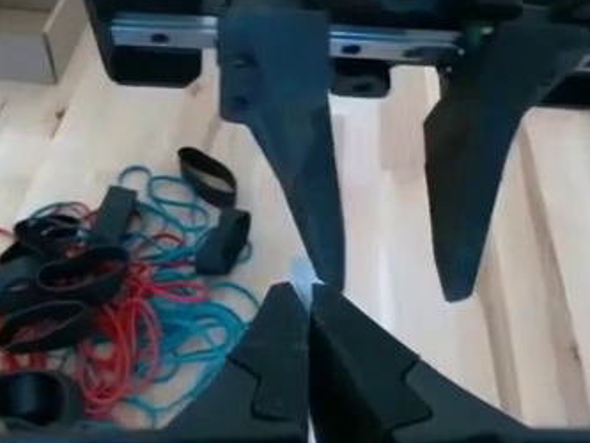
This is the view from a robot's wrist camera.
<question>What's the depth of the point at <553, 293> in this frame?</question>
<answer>0.415 metres.</answer>
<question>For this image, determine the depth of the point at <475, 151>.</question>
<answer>0.165 metres.</answer>
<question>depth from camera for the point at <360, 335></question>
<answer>It's 0.083 metres away.</answer>
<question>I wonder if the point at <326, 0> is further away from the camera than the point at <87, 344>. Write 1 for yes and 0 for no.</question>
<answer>0</answer>
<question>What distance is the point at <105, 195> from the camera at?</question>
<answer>Roughly 0.420 metres from the viewpoint.</answer>
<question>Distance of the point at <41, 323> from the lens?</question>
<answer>Close to 0.328 metres.</answer>
